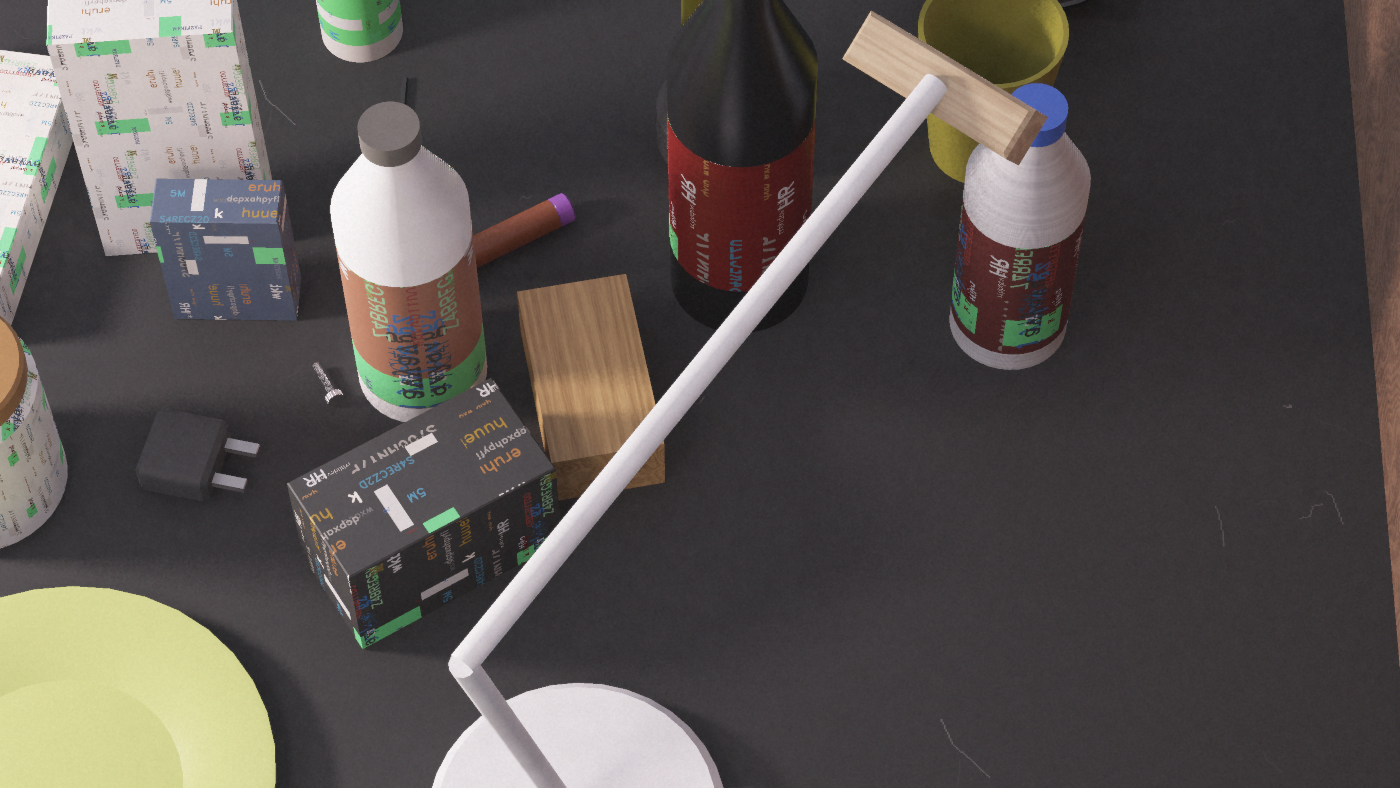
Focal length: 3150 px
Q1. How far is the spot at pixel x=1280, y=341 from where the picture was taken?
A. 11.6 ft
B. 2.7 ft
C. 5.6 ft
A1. C.

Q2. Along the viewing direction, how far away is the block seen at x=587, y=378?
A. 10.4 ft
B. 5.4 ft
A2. B.

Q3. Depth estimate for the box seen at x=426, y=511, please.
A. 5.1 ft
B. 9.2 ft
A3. A.

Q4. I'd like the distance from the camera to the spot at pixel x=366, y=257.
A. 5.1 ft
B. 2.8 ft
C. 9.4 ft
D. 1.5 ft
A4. A.

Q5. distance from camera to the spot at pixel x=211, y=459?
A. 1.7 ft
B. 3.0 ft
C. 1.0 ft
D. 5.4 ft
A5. D.

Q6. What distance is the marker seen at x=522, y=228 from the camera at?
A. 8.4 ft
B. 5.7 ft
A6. B.

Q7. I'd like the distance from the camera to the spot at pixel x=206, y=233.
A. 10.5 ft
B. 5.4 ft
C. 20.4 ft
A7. B.

